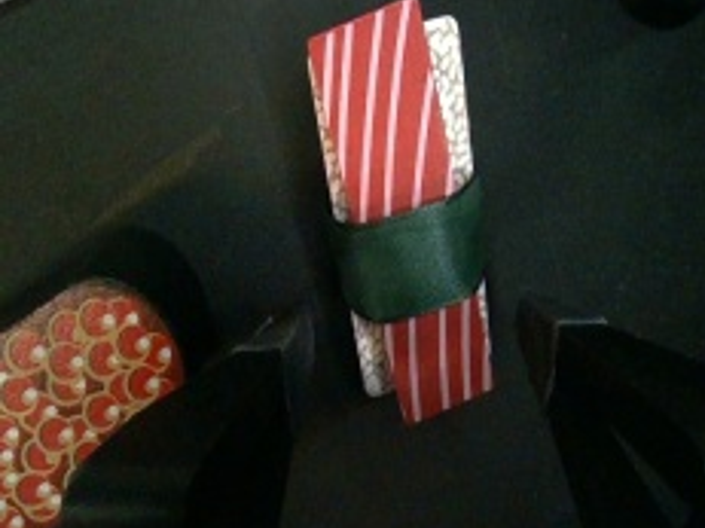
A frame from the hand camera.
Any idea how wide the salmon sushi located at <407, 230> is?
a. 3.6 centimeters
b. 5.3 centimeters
a.
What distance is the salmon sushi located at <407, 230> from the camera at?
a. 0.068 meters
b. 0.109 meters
b.
